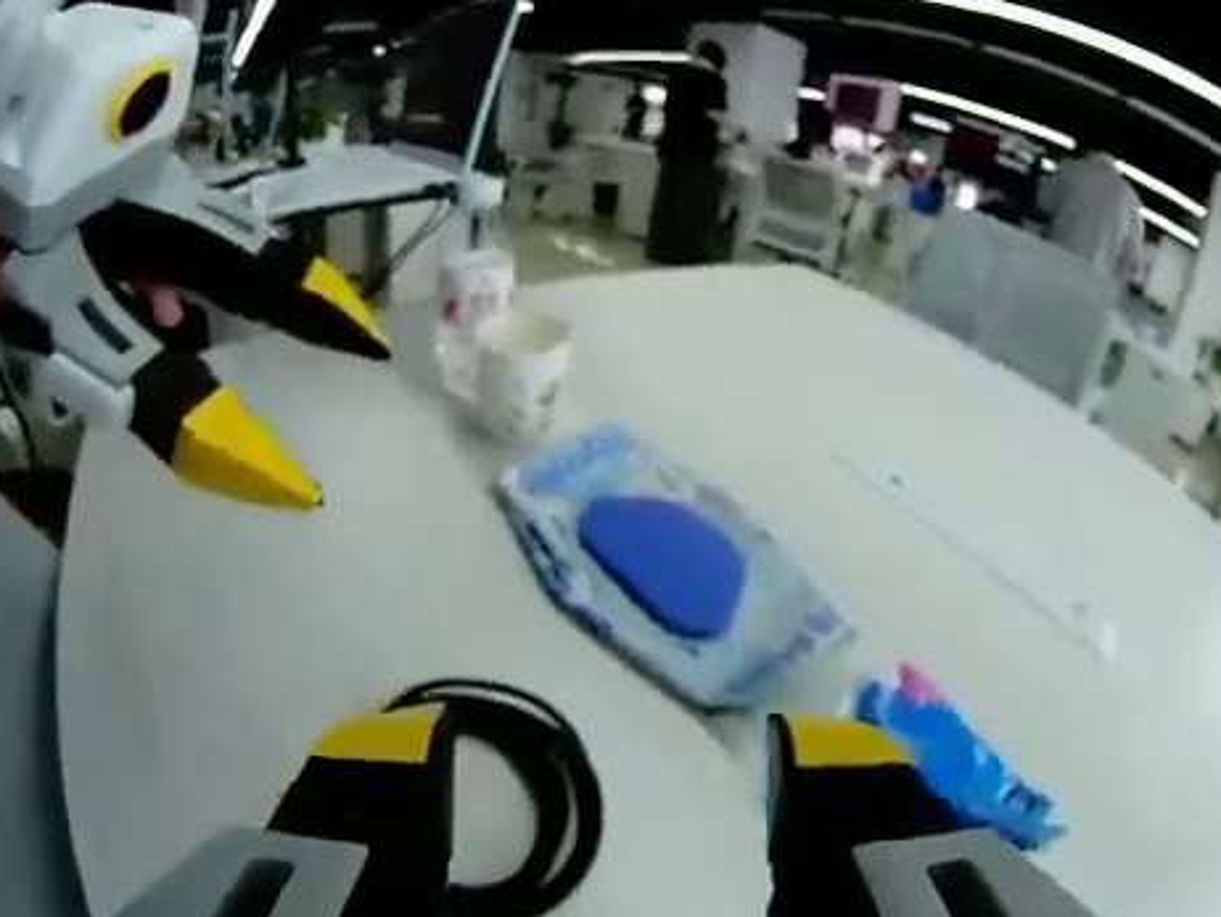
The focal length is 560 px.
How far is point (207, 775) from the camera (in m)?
0.17
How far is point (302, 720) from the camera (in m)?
0.21
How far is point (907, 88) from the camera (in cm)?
382.2
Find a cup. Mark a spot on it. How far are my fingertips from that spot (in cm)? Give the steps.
Where the fingertips would meet: at (648, 698), depth ~ 12.8 cm
Cup: at (514, 421), depth ~ 38.0 cm
Forward = object depth - fingertip depth = 38.0 - 12.8 = 25.2 cm
Right of the fingertips ~ -7.2 cm
Down from the fingertips ~ -8.8 cm
Distance = sqrt(forward**2 + right**2 + down**2) = sqrt(25.2**2 + (-7.2)**2 + (-8.8)**2) = 27.6 cm
